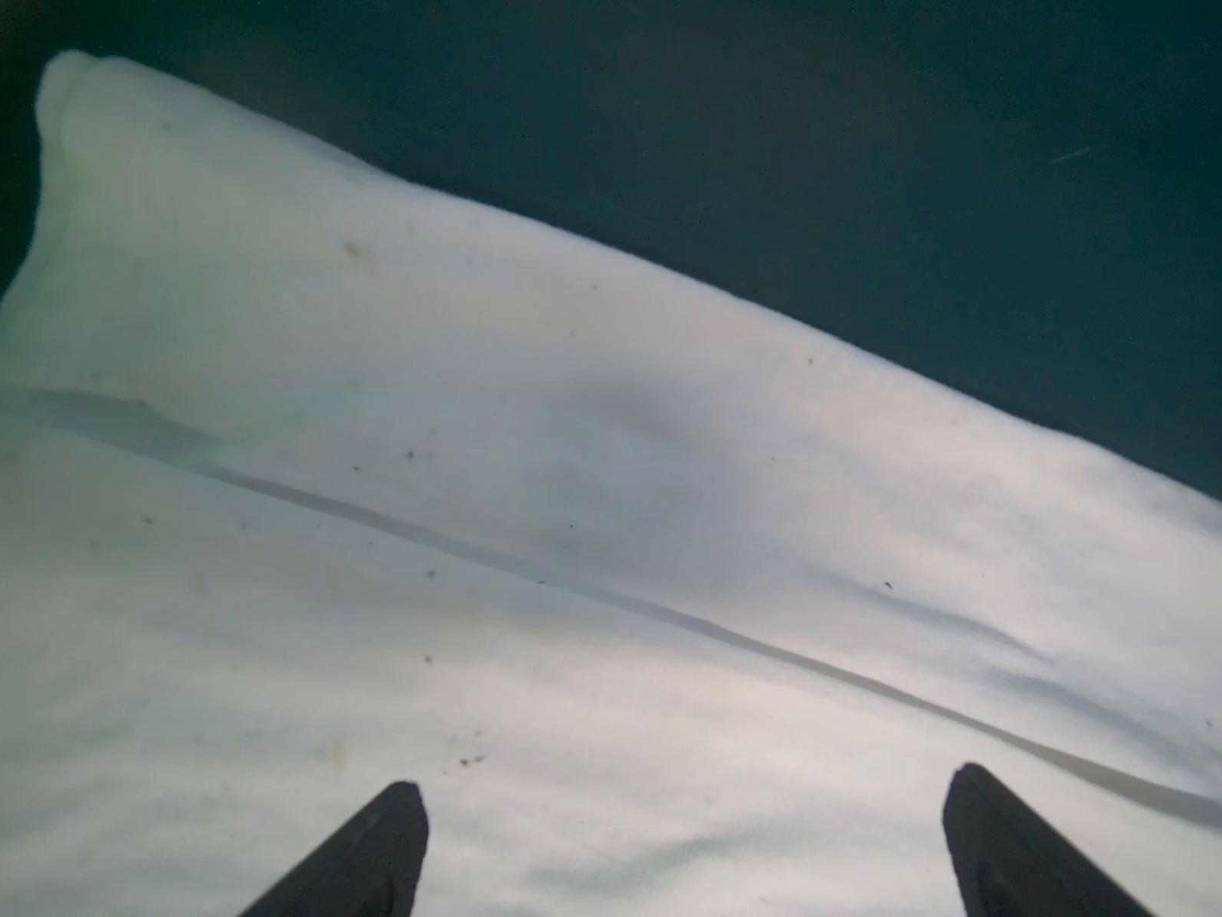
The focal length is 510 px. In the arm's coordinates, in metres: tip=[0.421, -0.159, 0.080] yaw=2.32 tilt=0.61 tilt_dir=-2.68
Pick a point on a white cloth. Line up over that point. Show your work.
White cloth: at (408, 491)
Spot straight below the gripper: (627, 682)
Gap right in the picture ≈ -0.066 m
Gap up in the picture ≈ 0.055 m
Picture right, in the arm's axes = (cos(yaw), sin(yaw)) = (cos(2.32), sin(2.32)) = (-0.681, 0.732)
Picture up, in the arm's axes = (-sin(yaw), cos(yaw)) = (-0.732, -0.681)
Move = gap right × picture right + gap up × picture up = -0.066 × (-0.681, 0.732) + 0.055 × (-0.732, -0.681) = (0.005, -0.086) m
New position = tip + move = (0.421, -0.159) + (0.005, -0.086) = (0.426, -0.245) m
Length of the move = √(0.005² + (-0.086)²) = 0.086 m
Lined up already (within 0.02 m)? 0.086 ≥ 0.02, so no
